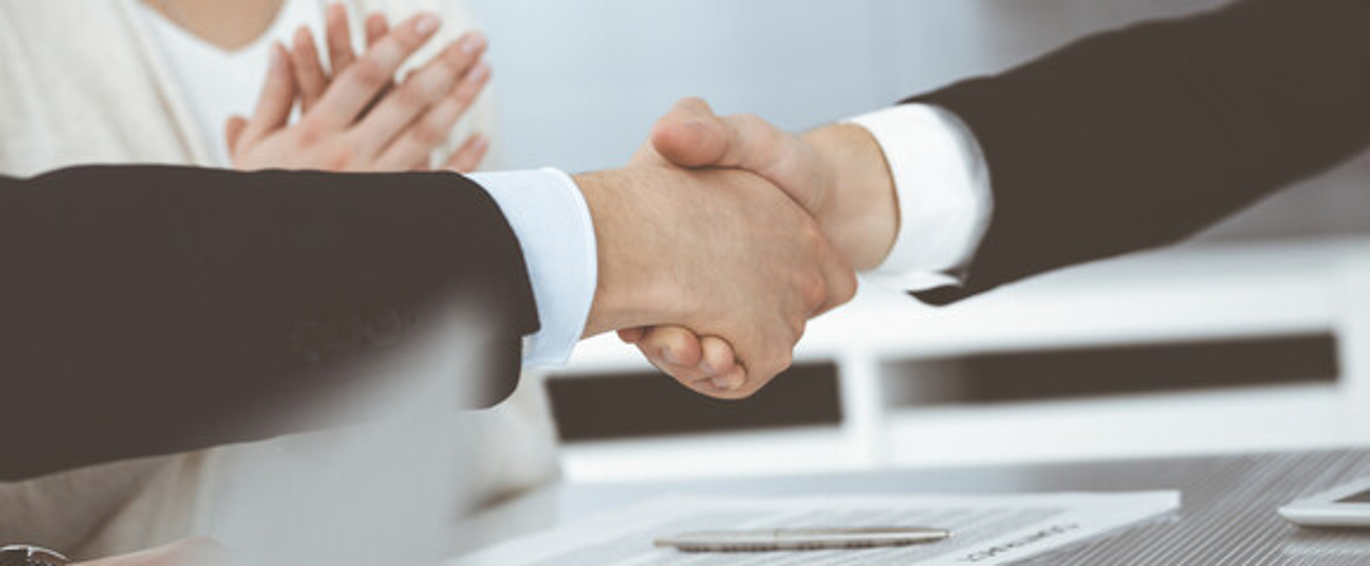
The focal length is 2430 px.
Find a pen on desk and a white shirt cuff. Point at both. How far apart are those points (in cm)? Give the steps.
Pen on desk: pixel (802, 538), depth ≈ 108.0 cm
White shirt cuff: pixel (550, 253), depth ≈ 105.5 cm
Gap across the image ≈ 16.8 cm
Depth gap = 108.0 − 105.5 = 2.5 cm
Straight-line distance = √(gap across the image² + depth gap²) = √(16.8² + 2.5²) = 17.0 cm
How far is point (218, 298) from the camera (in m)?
0.970
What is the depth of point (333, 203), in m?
1.004
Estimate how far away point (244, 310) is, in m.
0.973
